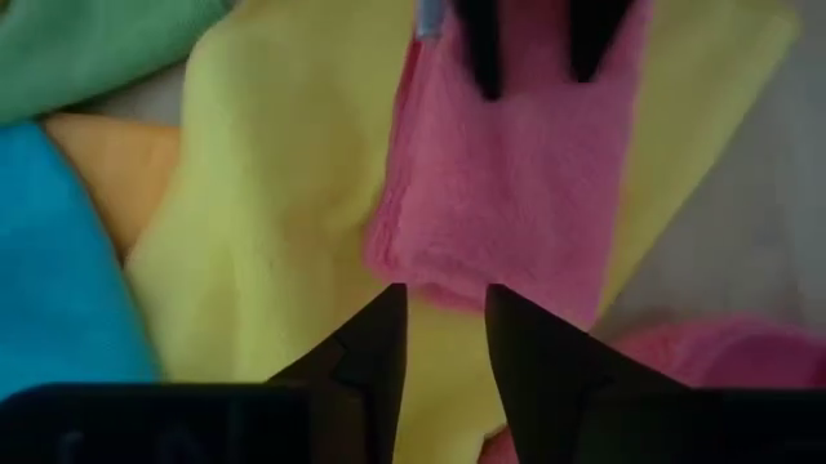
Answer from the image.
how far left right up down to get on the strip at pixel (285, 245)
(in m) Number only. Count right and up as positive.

(-0.057, +0.001)

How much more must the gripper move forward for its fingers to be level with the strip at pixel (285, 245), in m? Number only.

0.042

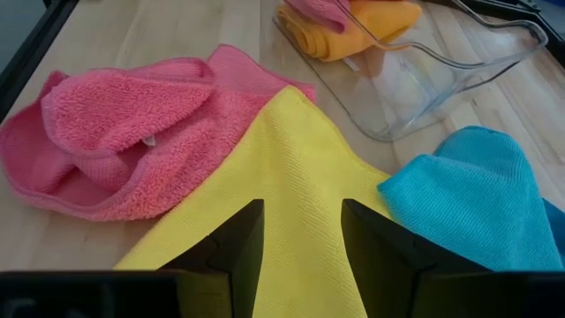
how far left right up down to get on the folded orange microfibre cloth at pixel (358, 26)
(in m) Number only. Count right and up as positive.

(+0.077, +0.084)

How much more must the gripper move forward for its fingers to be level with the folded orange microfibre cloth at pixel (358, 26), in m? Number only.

0.258

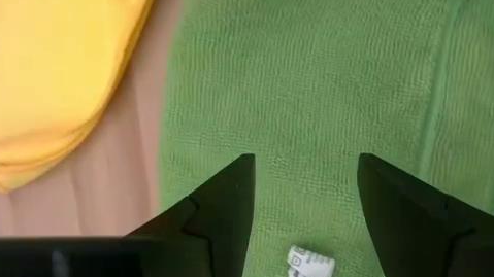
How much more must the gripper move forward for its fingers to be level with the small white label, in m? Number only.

0.032

